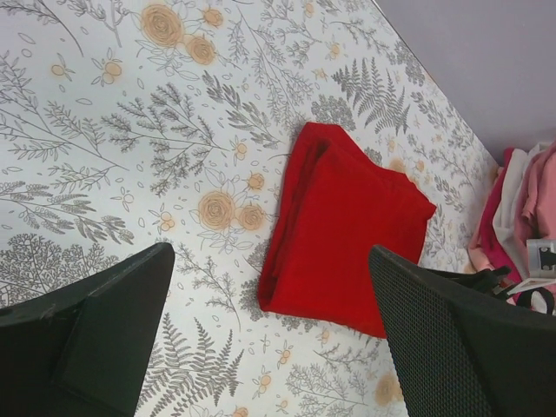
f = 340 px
Prompt: Depth reading at the point at x=225, y=285? I need it in cm.
Response: Maybe 35.2 centimetres.

Prompt: Depth reading at the point at x=434, y=329? I need it in cm.
Response: Maybe 8.9 centimetres.

Prompt: Depth reading at the point at x=287, y=76? I need it in cm.
Response: Maybe 39.3 centimetres.

